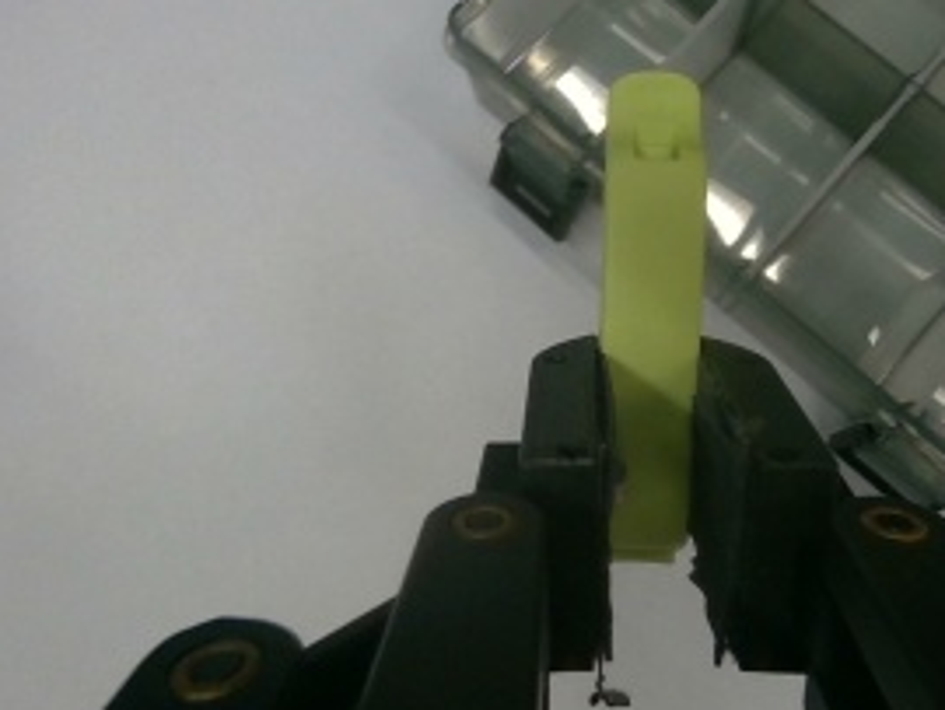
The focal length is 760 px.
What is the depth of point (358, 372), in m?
0.219
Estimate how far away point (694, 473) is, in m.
0.087
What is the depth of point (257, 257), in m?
0.224
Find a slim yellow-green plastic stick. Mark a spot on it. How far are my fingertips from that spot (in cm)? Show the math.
Where the fingertips would meet: pixel (629, 407), depth ≈ 11.2 cm
Slim yellow-green plastic stick: pixel (656, 145), depth ≈ 8.4 cm
Ahead = object depth − fingertip depth = 8.4 − 11.2 = -2.8 cm
Right of the fingertips ≈ 0.1 cm
Down from the fingertips ≈ -3.0 cm
Total distance = √(ahead² + right² + down²) = √((-2.8)² + 0.1² + (-3.0)²) = 4.1 cm
